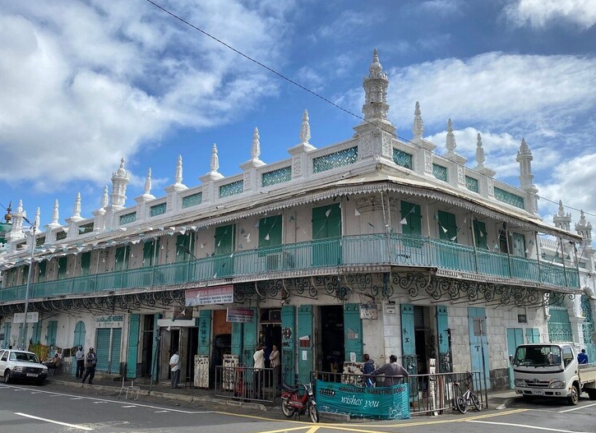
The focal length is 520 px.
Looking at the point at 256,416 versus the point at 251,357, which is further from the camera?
the point at 251,357

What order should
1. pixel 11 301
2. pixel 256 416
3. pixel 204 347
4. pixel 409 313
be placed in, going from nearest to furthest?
pixel 256 416, pixel 409 313, pixel 204 347, pixel 11 301

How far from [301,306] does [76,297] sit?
42.7 ft

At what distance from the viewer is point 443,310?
55.1 ft

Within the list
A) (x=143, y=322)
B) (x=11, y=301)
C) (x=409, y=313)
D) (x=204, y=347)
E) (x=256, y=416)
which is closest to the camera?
(x=256, y=416)

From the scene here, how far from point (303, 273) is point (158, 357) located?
31.8 ft

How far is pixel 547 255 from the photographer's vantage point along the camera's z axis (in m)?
25.7

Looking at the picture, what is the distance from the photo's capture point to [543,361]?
15.6m

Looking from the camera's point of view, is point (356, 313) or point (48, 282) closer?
point (356, 313)

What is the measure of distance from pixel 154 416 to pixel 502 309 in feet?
44.5

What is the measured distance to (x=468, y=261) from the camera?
52.7 feet

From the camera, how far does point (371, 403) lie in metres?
12.1

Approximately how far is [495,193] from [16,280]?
95.9 feet

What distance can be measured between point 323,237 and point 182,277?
20.4 ft

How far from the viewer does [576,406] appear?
15021 millimetres

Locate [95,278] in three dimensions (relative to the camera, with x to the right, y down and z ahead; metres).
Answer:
(-9.26, 2.86, 23.80)

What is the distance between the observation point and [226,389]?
1682cm

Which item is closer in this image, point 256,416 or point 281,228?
point 256,416

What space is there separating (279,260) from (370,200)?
343 centimetres

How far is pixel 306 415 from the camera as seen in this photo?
12930 millimetres

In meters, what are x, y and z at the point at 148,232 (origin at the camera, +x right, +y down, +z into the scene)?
(-6.01, 0.66, 20.84)

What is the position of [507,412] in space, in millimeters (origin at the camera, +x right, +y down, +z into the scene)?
(5553, 5203, 13718)

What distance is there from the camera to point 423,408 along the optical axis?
13.6 m
